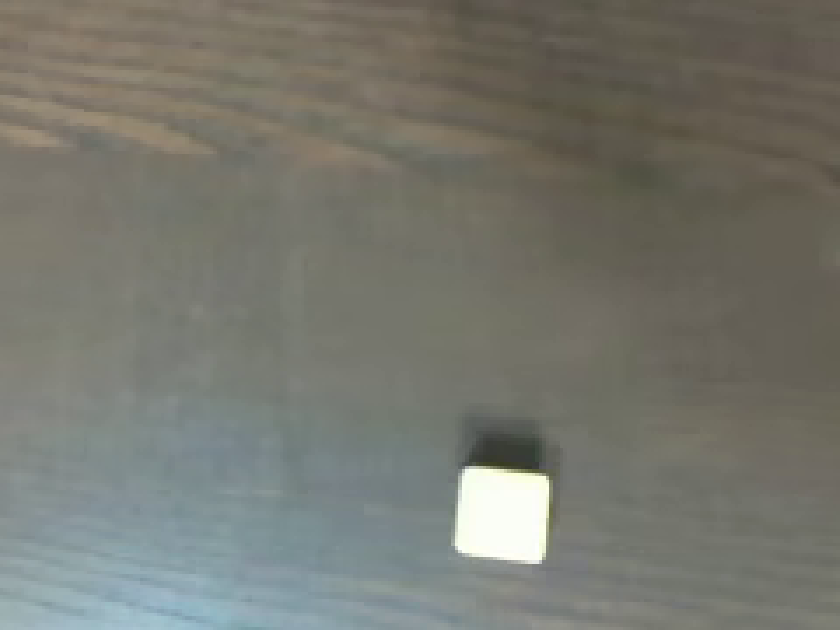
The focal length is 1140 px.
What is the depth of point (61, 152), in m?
0.466
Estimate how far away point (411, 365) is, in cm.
43.8
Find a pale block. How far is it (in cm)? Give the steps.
Position in the image: (498, 491)
Opposite edges: (460, 510), (547, 518)
Size in pixels = sqrt((547 - 460)^2 + (518 - 510)^2) = 87 px
Real size ≈ 3.0 cm
Depth = focal length * real size / size in pixels = 1140 * 3.0 / 87 = 39.3 cm
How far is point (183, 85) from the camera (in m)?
0.470
